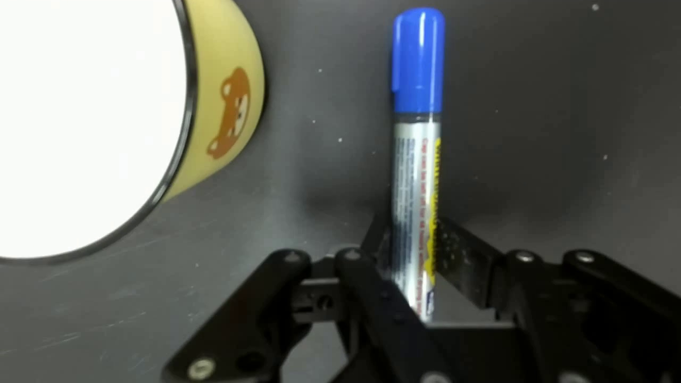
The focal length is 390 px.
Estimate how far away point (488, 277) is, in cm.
11.6
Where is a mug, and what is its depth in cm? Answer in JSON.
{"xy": [133, 75], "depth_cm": 8.1}
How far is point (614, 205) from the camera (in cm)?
17.0
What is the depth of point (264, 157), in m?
0.17
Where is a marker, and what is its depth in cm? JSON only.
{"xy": [419, 23], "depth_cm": 14.1}
